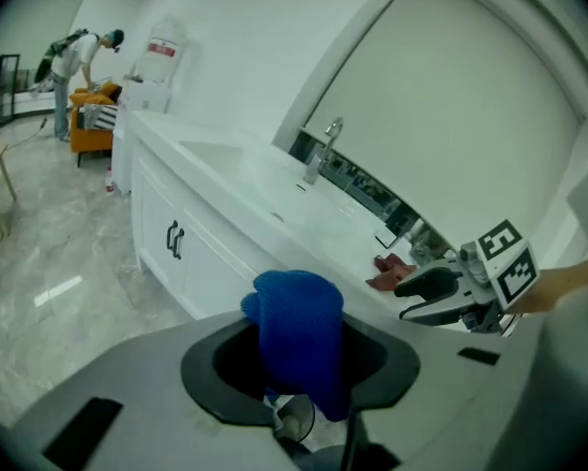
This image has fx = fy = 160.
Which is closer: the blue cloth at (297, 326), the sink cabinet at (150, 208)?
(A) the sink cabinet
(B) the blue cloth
B
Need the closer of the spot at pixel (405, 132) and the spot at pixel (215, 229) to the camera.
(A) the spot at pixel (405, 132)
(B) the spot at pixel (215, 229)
B
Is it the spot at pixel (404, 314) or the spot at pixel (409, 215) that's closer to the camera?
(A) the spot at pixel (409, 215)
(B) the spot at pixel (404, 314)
B
